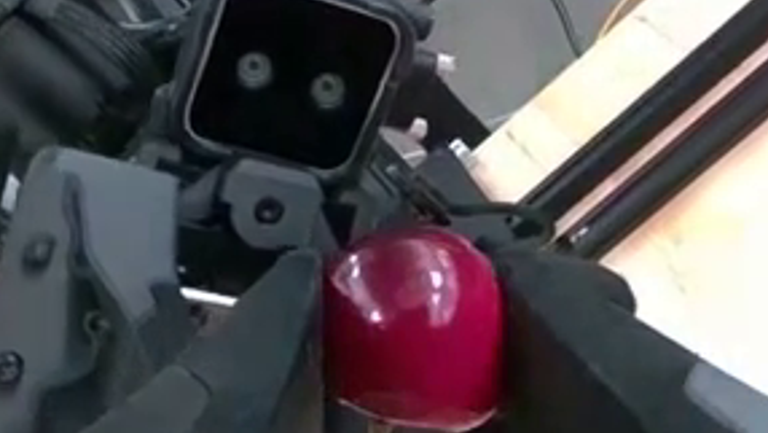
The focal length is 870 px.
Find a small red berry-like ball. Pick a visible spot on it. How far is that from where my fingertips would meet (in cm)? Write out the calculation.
Where the fingertips would meet: pixel (421, 285), depth: about 10.9 cm
Small red berry-like ball: pixel (412, 283), depth: about 9.9 cm
Ahead = object depth - fingertip depth = 9.9 - 10.9 = -1.0 cm
Right of the fingertips: about -0.2 cm
Down from the fingertips: about -0.2 cm
Straight-line distance = sqrt(ahead^2 + right^2 + down^2) = sqrt((-1.0)^2 + (-0.2)^2 + (-0.2)^2) = 1.0 cm
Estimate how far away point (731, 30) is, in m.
0.582
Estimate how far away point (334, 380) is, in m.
0.102
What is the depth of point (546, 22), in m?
2.354
